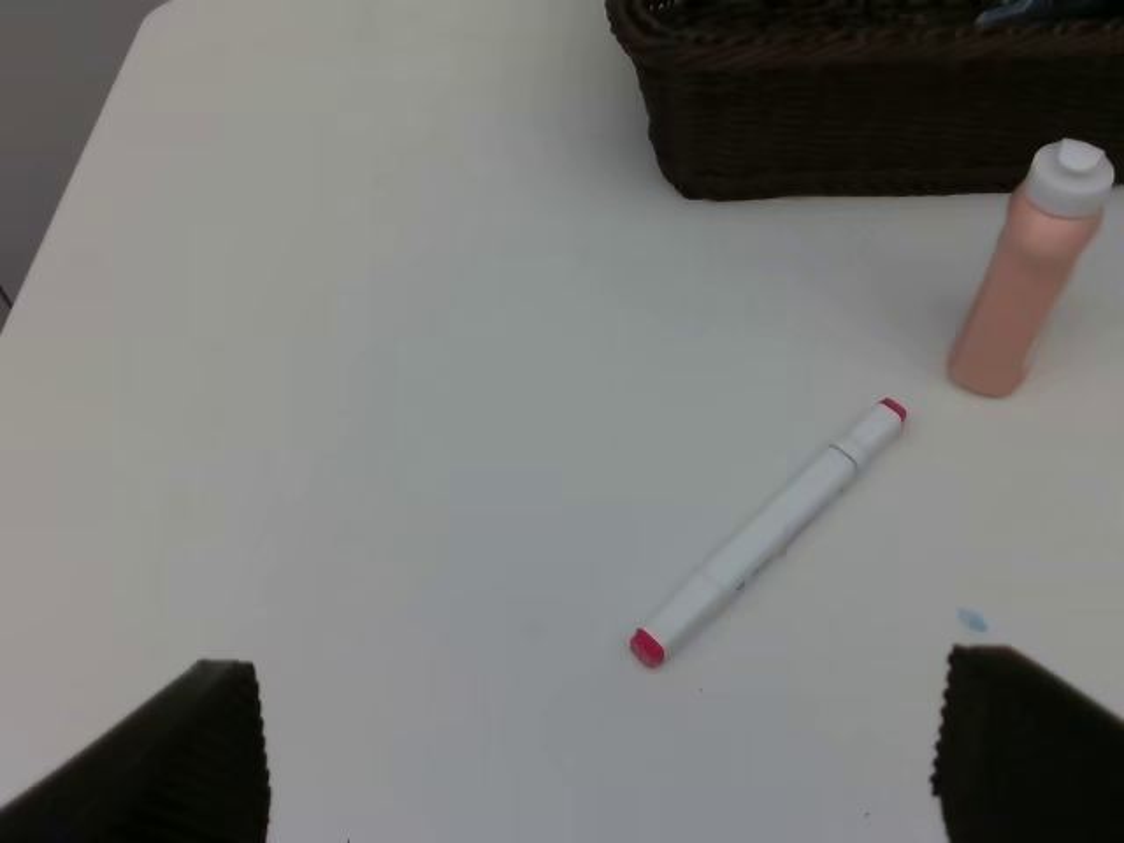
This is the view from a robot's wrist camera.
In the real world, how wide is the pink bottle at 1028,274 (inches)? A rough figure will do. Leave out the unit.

1

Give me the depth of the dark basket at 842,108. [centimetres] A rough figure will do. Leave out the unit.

45

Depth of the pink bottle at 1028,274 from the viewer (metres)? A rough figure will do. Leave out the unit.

0.37

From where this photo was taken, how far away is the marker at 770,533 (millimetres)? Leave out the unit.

383

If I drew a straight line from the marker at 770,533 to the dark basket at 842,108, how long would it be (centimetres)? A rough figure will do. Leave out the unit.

19

